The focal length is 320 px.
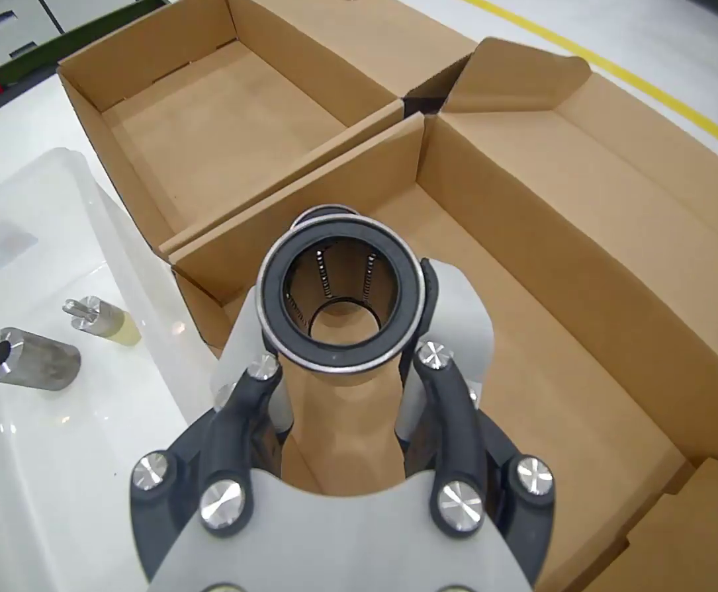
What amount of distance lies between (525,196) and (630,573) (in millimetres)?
225

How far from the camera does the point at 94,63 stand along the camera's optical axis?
1.071ft

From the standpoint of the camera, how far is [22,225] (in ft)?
0.72

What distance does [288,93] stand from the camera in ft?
1.15

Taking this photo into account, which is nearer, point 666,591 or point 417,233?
point 666,591

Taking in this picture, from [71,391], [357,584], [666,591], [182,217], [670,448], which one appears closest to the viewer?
[357,584]

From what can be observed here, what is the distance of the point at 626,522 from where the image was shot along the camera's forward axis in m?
0.18

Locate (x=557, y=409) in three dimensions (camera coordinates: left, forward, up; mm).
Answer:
(-134, 210, -77)

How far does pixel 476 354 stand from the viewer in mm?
94

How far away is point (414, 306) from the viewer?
0.10 meters

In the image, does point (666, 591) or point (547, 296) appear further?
point (547, 296)

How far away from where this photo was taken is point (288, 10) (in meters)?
0.32

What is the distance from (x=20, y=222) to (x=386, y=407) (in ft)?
0.98

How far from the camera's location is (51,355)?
8.79 inches

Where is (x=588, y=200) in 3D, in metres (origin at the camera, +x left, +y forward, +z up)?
(-0.156, 0.208, 0.065)

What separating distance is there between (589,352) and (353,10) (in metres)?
0.49

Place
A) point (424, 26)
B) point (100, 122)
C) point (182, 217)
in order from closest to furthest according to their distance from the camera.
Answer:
point (182, 217) < point (100, 122) < point (424, 26)

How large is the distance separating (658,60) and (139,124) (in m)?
2.09

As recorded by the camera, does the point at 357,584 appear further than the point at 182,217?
No

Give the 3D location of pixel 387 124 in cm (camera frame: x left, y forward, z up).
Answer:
(-2.2, 24.0, 13.3)

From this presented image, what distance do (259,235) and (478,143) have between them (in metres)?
0.17

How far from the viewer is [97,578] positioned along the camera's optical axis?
7.52 inches

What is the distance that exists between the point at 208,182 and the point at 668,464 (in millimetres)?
431
